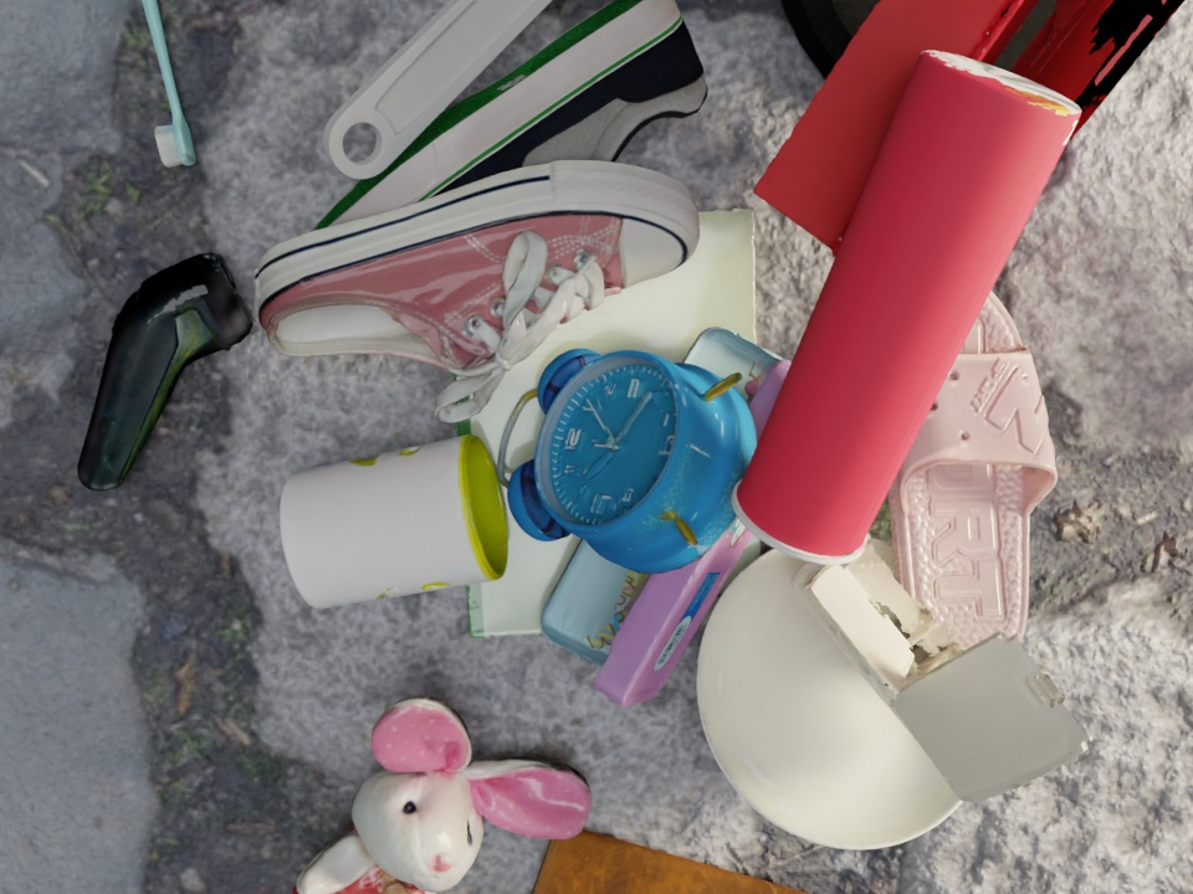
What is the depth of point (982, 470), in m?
0.62
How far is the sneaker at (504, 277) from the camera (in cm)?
59.5
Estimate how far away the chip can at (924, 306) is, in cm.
50.4
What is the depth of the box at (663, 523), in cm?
65.7
